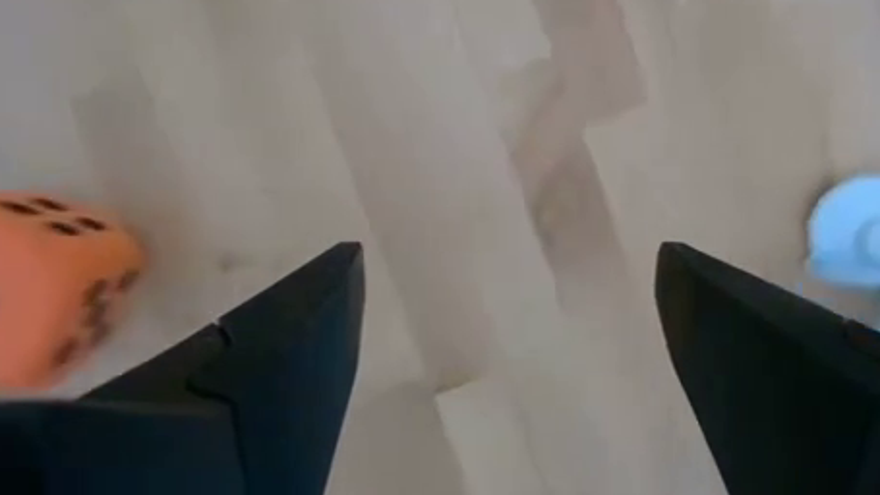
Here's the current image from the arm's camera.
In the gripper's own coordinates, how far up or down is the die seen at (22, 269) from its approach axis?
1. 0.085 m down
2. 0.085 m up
1. 0.085 m down

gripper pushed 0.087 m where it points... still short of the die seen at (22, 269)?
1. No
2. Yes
2. Yes

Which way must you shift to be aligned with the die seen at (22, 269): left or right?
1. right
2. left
2. left

